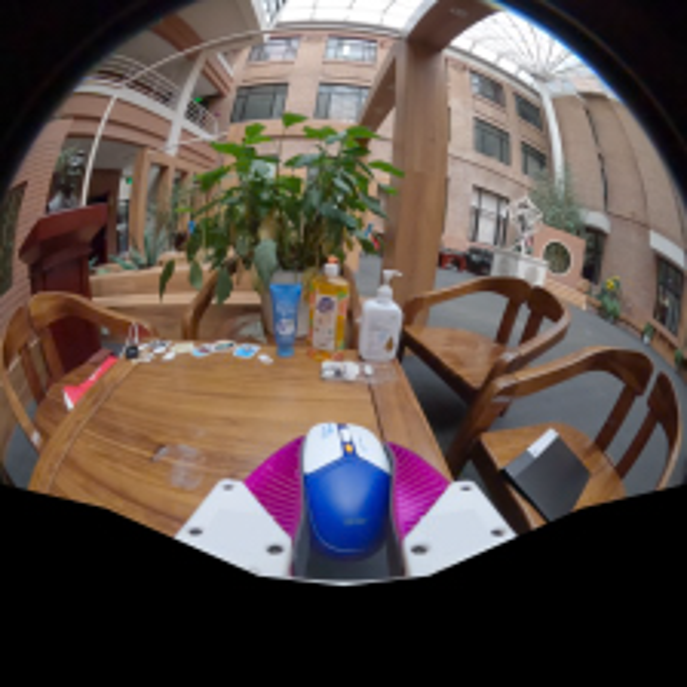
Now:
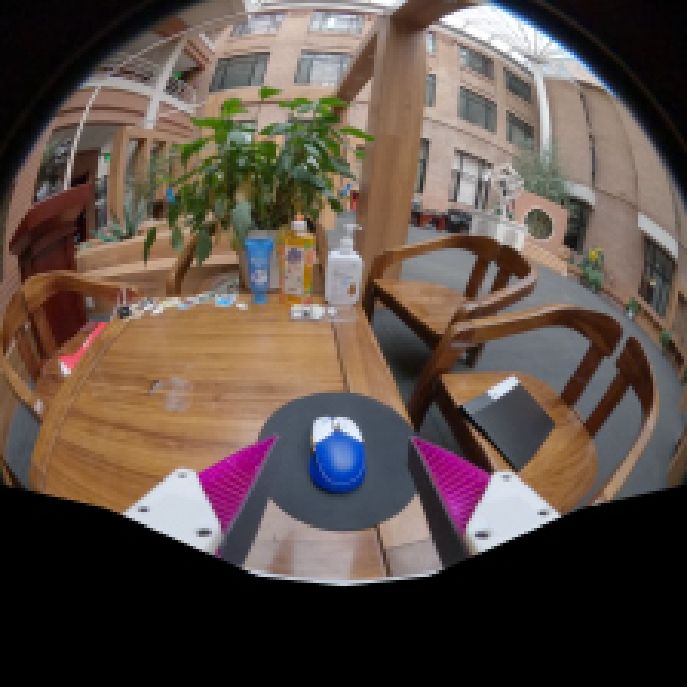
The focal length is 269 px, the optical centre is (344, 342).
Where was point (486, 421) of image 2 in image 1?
[527, 482]
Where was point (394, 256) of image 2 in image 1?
[424, 301]
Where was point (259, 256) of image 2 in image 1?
[285, 304]
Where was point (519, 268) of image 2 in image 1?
[553, 311]
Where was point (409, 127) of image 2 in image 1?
[434, 162]
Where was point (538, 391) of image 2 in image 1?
[574, 440]
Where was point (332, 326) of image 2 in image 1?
[369, 388]
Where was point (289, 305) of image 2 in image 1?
[319, 361]
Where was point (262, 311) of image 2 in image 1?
[287, 366]
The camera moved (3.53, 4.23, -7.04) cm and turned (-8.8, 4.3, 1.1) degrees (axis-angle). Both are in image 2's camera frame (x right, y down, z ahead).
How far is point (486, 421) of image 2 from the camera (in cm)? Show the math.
Match in image 1: (527, 482)
Lens distortion: too large to triangulate
Depth by eye: about 56.6 cm
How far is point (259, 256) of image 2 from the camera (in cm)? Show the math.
Match in image 1: (285, 304)
Lens distortion: too large to triangulate
Depth by eye: about 58.3 cm
